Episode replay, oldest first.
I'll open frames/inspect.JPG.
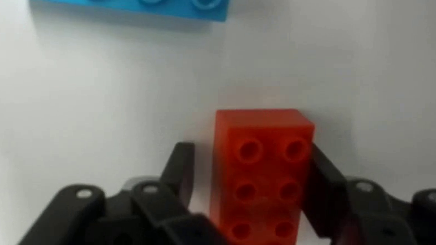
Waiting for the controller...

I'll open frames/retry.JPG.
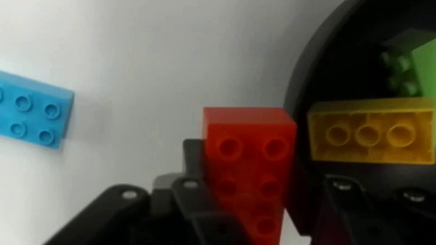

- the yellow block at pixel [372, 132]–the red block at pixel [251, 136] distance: 10.6 centimetres
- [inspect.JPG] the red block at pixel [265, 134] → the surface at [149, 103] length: 4.7 centimetres
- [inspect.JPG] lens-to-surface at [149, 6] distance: 13.3 centimetres
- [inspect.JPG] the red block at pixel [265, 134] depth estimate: 15.1 centimetres
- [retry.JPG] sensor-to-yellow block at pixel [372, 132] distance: 23.1 centimetres
